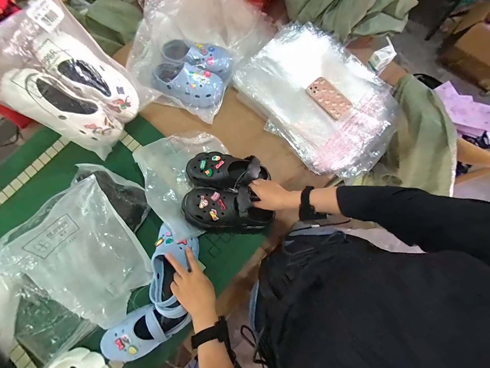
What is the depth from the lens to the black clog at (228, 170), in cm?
64.2
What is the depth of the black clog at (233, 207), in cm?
60.6
